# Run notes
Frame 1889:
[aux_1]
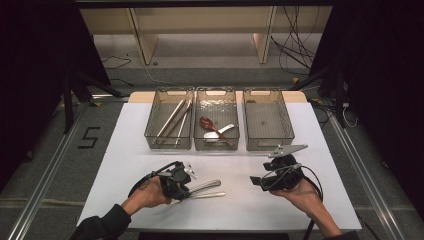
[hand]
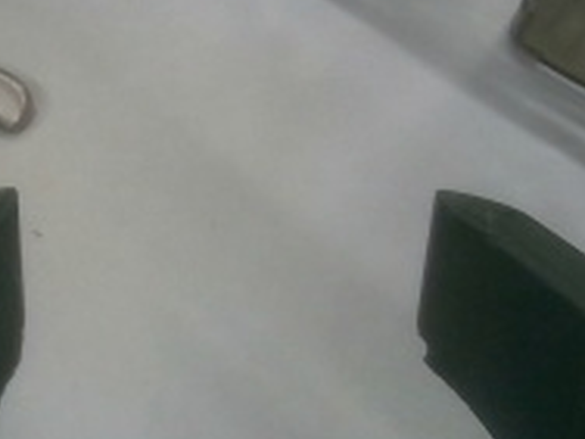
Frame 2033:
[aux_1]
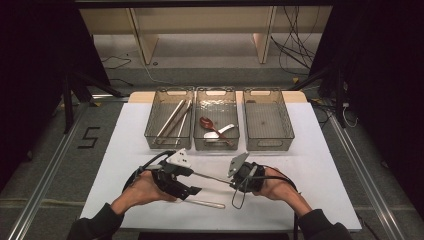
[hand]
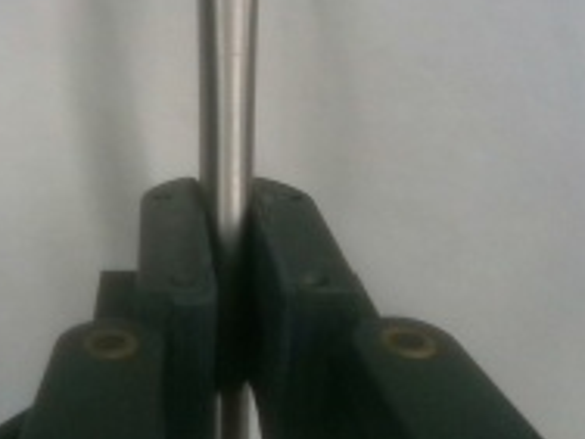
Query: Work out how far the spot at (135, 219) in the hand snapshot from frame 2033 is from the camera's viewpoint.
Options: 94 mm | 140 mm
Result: 140 mm
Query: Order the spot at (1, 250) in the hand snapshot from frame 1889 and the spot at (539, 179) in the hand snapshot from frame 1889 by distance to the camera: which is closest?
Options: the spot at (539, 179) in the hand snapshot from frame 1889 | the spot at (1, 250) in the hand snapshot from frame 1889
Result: the spot at (1, 250) in the hand snapshot from frame 1889
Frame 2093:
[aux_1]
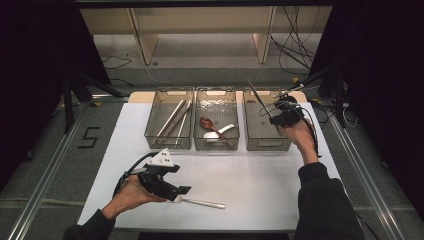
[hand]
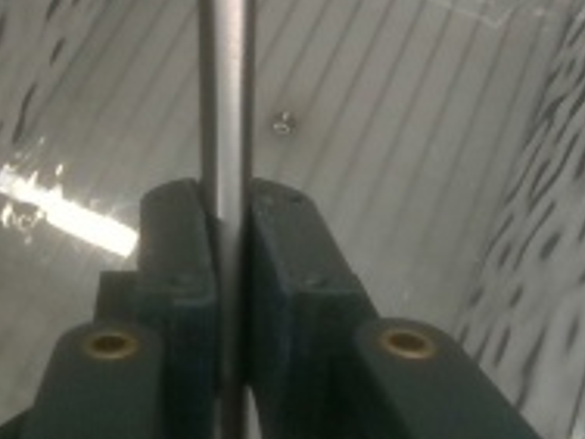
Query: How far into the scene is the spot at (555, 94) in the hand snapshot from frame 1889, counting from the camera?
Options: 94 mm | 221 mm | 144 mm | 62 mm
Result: 221 mm
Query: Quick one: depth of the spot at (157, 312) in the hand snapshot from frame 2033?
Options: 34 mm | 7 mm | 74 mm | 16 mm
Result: 74 mm
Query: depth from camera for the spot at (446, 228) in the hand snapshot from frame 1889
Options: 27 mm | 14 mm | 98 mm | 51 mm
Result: 98 mm
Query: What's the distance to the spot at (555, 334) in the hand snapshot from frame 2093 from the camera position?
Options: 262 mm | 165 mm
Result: 165 mm
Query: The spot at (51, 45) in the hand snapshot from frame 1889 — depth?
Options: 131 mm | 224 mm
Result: 224 mm
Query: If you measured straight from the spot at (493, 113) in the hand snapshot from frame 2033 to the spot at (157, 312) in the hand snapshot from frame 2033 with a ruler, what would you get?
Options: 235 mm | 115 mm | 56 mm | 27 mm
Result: 115 mm
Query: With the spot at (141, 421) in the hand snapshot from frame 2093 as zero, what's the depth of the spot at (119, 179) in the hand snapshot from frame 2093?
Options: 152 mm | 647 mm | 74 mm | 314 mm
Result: 152 mm
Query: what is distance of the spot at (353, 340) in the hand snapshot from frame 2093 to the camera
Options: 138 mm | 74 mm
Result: 74 mm
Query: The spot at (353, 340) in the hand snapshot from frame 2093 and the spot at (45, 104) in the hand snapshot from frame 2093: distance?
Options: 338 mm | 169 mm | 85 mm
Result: 169 mm
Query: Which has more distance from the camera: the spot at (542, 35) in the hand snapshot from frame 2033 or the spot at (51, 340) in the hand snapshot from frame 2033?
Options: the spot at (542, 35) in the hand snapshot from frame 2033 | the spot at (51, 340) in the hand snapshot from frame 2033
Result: the spot at (542, 35) in the hand snapshot from frame 2033
